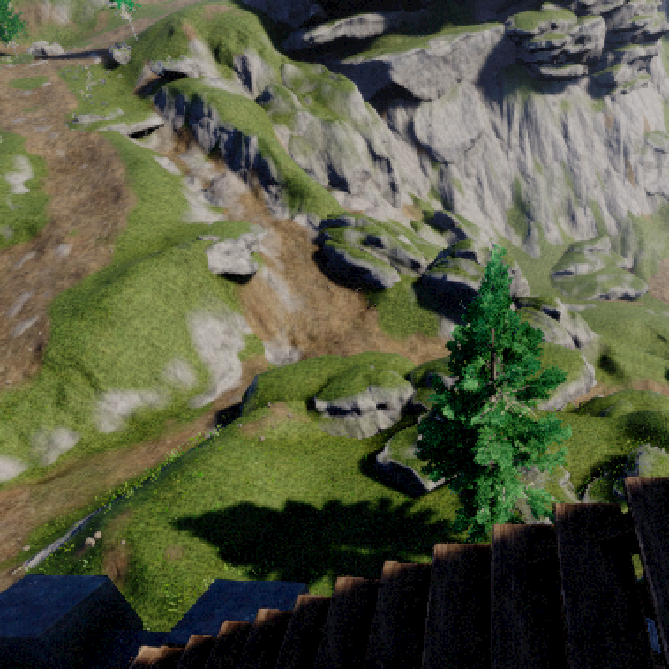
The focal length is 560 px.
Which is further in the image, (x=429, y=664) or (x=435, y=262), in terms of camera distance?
(x=435, y=262)

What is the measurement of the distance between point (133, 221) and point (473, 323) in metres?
34.8

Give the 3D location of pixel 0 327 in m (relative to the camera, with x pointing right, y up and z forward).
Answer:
(-19.62, 0.11, 37.85)

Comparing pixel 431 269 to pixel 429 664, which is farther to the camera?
pixel 431 269

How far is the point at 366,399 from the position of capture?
2980 centimetres

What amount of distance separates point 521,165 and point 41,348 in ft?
196

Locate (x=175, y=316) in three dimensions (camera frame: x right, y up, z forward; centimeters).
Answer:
(-971, 89, 3817)

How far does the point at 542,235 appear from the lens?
71.3m

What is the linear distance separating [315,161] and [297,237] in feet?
56.0

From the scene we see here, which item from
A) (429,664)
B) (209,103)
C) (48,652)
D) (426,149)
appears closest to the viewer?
(429,664)

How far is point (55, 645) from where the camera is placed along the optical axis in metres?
7.47

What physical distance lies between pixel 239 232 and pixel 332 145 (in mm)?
24214

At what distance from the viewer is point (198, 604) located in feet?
24.3

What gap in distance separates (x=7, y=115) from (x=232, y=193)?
24.3 meters

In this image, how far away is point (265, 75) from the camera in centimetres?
6642

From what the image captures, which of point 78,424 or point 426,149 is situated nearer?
point 78,424

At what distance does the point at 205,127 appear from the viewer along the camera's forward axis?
57.4 m

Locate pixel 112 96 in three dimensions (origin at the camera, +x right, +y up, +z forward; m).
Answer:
(-21.73, 23.60, 64.84)

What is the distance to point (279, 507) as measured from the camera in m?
24.1

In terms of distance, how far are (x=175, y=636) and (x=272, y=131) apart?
5965 cm

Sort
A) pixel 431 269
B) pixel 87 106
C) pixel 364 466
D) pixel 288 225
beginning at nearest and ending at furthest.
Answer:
pixel 364 466
pixel 431 269
pixel 288 225
pixel 87 106

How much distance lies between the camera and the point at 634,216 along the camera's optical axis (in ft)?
240

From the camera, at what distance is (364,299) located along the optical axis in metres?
44.0
